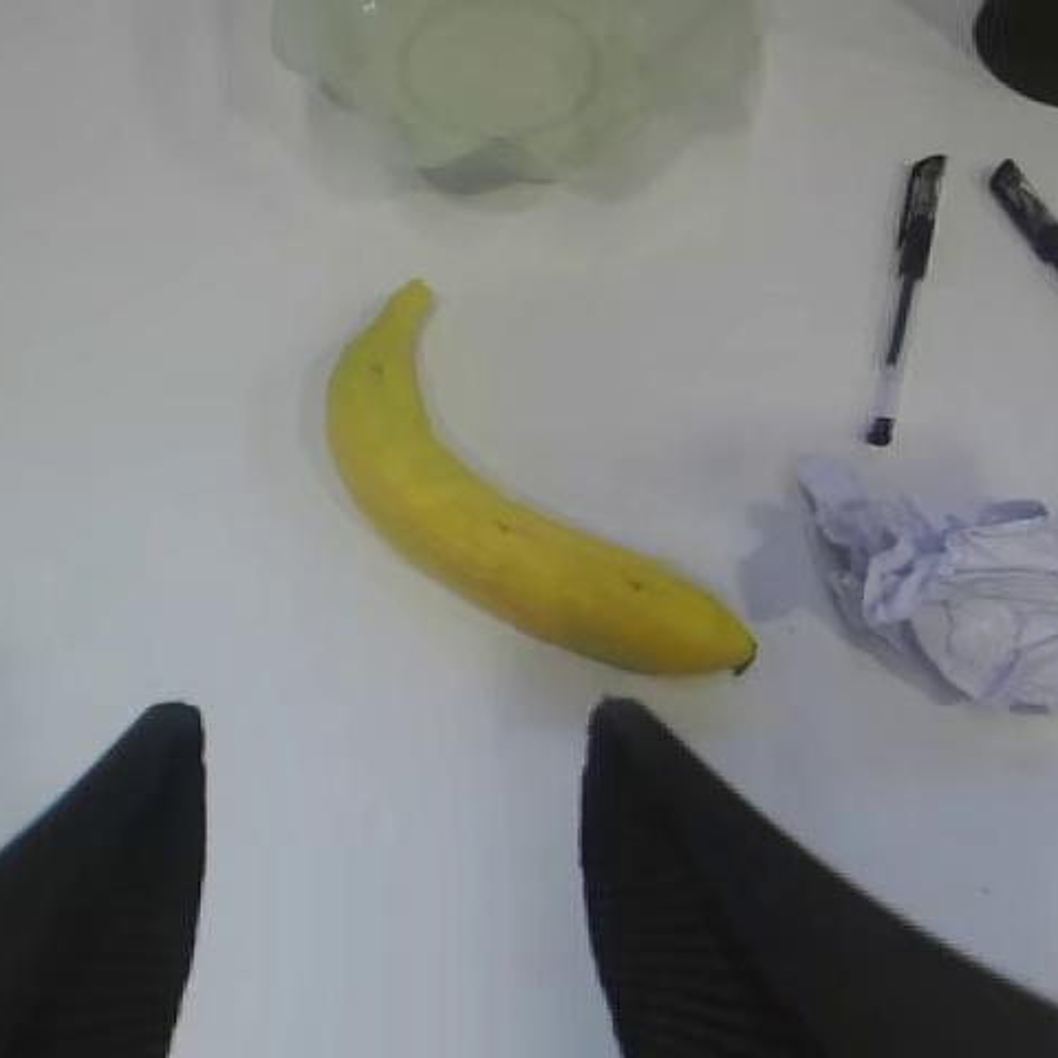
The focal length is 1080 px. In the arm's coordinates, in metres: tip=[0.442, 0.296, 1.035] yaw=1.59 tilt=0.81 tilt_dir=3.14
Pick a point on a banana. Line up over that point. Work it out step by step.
Banana: at (519, 532)
Going straight down, the gripper lands at: (361, 931)
Error right in the image ≈ 0.051 m
Error up in the image ≈ 0.126 m
Image right, in the arm's axes = (cos(yaw), sin(yaw)) = (cos(1.59), sin(1.59)) = (-0.019, 1.000)
Image up, in the arm's axes = (-sin(yaw), cos(yaw)) = (-1.000, -0.019)
Move = error right · image right + error up · image up = 0.051 · (-0.019, 1.000) + 0.126 · (-1.000, -0.019) = (-0.127, 0.049) m
Goal = tip + move = (0.442, 0.296) + (-0.127, 0.049) = (0.315, 0.345) m
Length of the move = √((-0.127)² + 0.049²) = 0.136 m
Lined up to begin with (within 0.02 m)? 0.136 ≥ 0.02, so no
